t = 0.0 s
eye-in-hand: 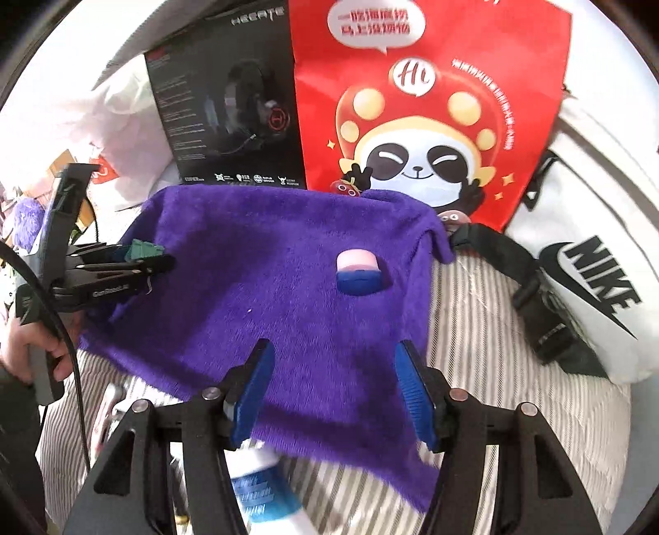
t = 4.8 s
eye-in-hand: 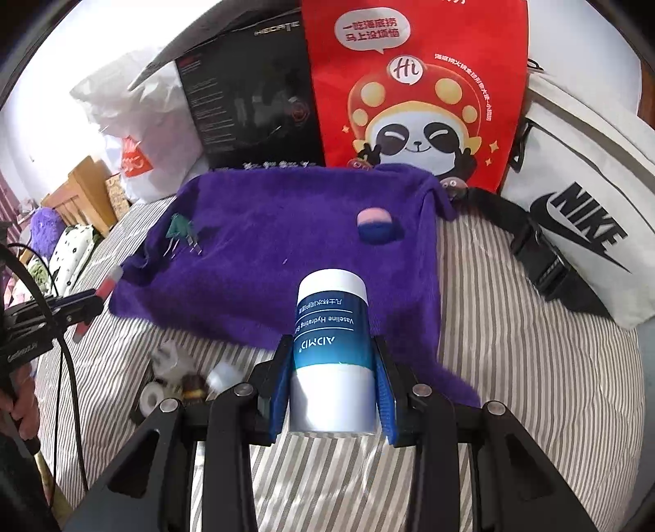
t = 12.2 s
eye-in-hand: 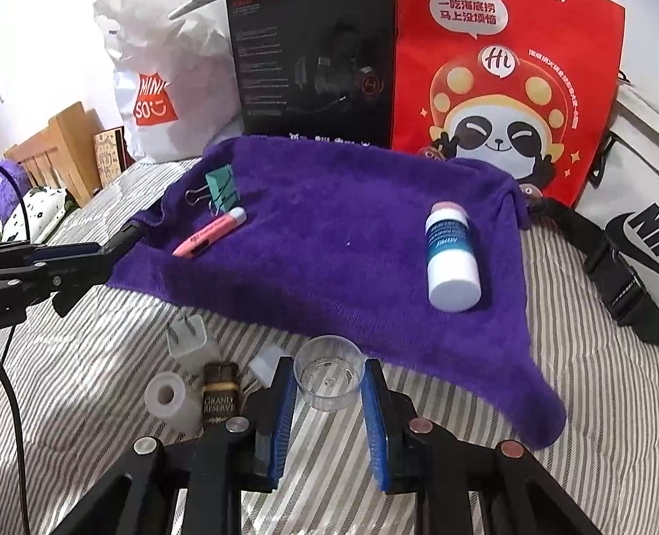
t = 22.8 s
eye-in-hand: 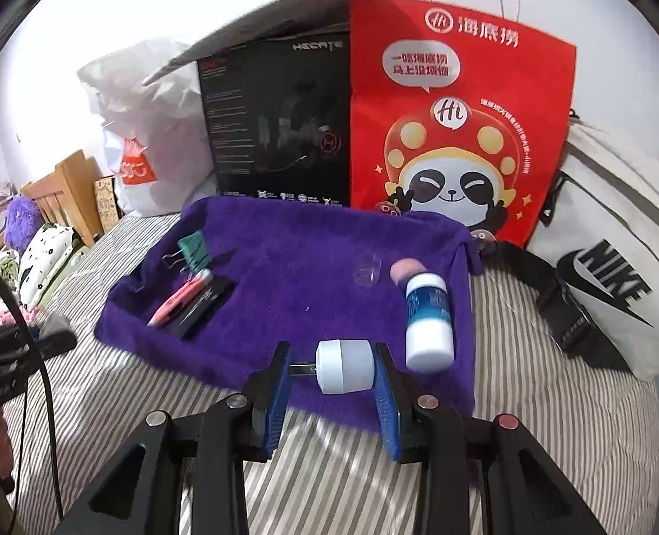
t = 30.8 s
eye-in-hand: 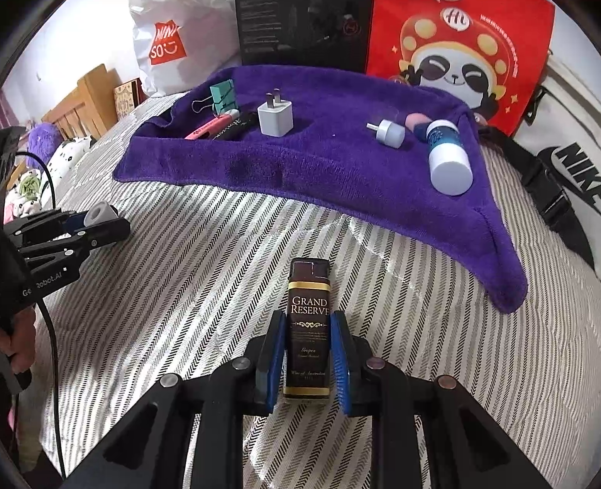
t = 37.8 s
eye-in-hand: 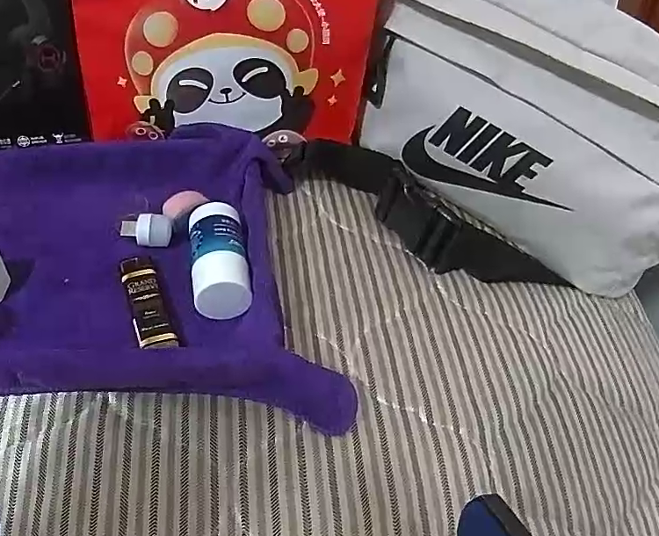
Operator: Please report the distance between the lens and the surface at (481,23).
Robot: 35.4 cm
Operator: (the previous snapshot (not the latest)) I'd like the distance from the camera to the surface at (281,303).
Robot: 13.0 cm
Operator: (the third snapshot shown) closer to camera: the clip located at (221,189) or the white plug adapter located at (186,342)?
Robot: The white plug adapter
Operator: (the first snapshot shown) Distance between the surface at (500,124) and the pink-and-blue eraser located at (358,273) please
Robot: 17.8 cm
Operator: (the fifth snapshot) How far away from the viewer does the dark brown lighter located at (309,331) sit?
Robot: 11.2 cm
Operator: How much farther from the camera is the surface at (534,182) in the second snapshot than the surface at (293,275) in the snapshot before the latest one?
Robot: 6.8 cm
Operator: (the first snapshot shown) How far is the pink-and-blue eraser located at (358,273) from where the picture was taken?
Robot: 19.9 cm
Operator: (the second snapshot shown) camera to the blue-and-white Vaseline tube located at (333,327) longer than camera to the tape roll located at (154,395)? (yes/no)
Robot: No
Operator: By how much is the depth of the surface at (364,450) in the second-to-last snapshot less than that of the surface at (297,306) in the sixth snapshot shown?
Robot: 27.4 cm
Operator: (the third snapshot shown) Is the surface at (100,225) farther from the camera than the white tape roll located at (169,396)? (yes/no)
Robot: Yes
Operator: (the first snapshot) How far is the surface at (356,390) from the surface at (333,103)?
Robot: 23.0 cm
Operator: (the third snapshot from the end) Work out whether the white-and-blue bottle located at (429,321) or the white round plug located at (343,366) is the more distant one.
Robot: The white-and-blue bottle
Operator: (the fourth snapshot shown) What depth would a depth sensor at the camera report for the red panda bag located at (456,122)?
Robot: 21.8 cm
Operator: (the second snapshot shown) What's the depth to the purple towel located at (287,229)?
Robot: 26.7 cm
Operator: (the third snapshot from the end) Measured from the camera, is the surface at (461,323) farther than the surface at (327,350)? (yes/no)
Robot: Yes
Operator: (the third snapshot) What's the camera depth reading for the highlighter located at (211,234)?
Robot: 25.7 cm
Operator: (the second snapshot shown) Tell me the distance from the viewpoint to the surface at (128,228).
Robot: 34.9 cm
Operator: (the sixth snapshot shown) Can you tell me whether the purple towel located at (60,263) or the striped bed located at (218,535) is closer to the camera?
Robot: The striped bed
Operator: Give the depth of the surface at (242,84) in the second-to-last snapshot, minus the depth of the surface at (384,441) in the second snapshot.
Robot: 13.6 cm
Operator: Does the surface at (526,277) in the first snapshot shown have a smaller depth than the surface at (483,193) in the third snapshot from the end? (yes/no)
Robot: Yes
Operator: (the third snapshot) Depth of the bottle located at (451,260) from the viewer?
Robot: 18.8 cm
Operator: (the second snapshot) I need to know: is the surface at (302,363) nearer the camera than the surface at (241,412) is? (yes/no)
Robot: No
